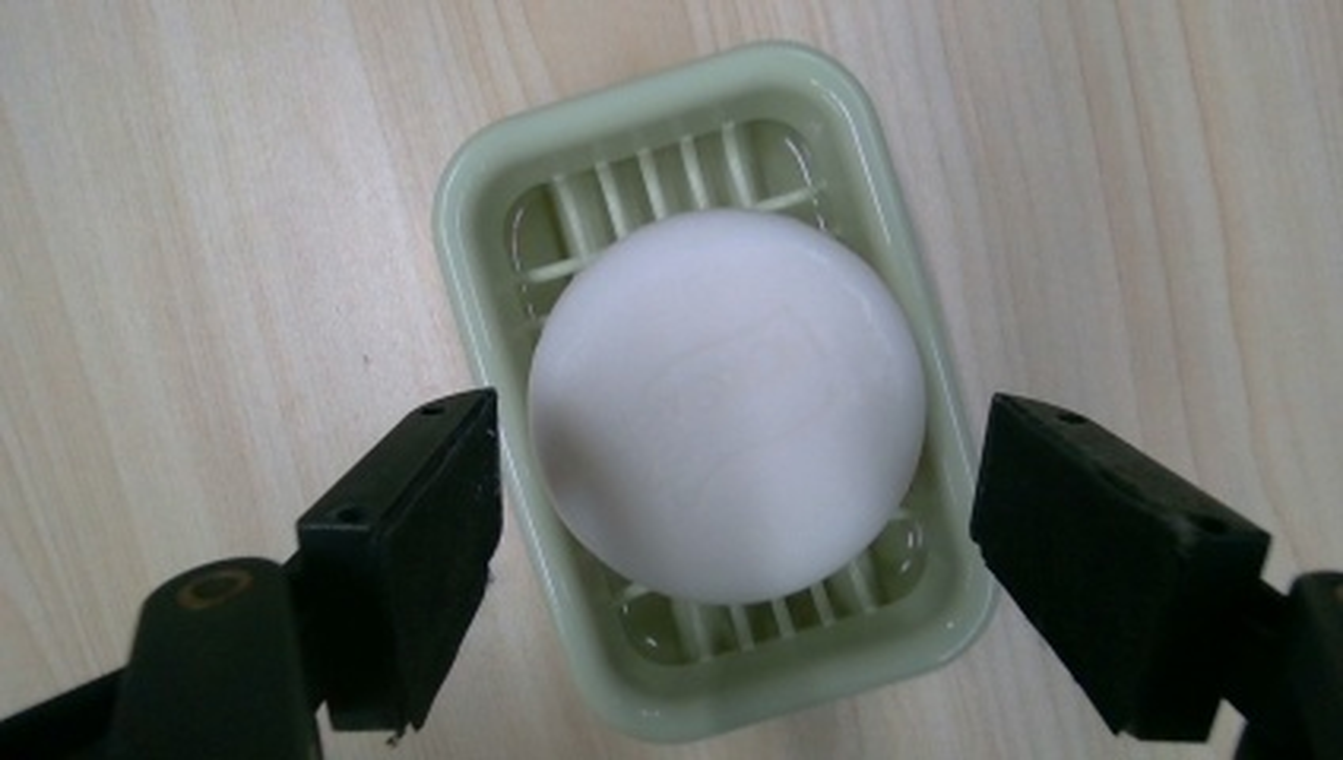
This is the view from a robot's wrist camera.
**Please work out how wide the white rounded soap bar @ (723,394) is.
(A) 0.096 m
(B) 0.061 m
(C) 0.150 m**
(B) 0.061 m

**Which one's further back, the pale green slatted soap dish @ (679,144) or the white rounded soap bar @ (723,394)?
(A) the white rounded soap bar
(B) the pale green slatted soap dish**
(B) the pale green slatted soap dish

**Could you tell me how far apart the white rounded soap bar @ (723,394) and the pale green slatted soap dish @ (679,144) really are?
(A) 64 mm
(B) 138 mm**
(A) 64 mm

